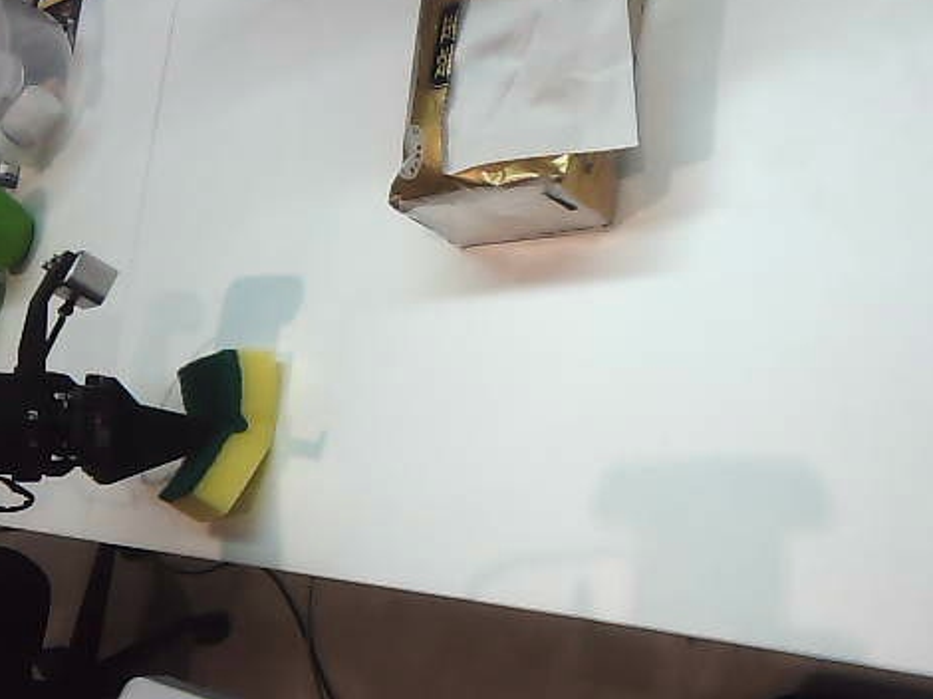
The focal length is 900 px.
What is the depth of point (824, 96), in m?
0.357
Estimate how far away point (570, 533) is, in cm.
39.9
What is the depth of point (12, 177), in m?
0.877
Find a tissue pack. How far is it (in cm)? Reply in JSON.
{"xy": [544, 193], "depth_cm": 38.5}
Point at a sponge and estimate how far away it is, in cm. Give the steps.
Position in the image: (233, 388)
Edges: (210, 519), (235, 350)
Size in pixels = sqrt((235 - 210)^2 + (519 - 350)^2) = 171 px
Actual size ≈ 10.3 cm
Depth = focal length * actual size / size in pixels = 900 * 10.3 / 171 = 54.2 cm
